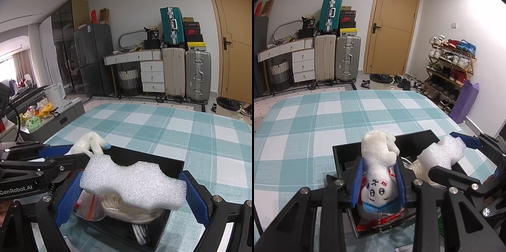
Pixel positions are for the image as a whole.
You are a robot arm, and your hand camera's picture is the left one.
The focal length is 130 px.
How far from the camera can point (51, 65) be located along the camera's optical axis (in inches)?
103.51

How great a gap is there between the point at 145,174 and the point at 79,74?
2.780 m

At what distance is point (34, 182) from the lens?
3.07 inches

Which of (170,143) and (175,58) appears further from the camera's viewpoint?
(175,58)

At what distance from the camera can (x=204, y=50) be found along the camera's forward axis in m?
1.254

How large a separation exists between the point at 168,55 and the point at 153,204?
1.788 meters

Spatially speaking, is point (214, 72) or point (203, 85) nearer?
point (203, 85)

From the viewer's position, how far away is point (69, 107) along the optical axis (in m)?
1.014

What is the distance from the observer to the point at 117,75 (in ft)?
7.313

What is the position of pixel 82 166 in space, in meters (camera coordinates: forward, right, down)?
(0.146, -0.053, 0.048)

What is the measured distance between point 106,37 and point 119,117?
88.82 inches

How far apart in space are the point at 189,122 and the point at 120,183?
34.9 cm

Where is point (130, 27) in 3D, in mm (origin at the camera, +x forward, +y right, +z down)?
(1811, 52, -1758)

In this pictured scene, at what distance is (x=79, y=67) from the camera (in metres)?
2.288

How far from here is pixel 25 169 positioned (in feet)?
0.293

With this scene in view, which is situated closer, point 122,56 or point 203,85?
point 203,85
